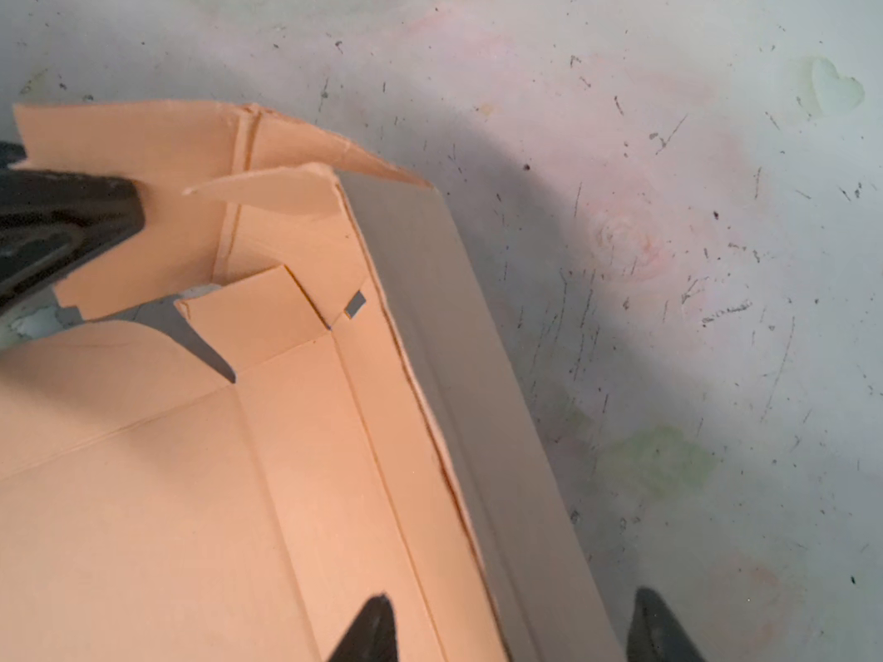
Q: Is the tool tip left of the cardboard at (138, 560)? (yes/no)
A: no
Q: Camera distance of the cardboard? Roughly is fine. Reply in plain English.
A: It's 19 cm away.
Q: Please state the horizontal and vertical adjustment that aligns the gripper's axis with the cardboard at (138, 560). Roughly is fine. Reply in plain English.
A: Move the gripper 12 cm left and 7 cm down.
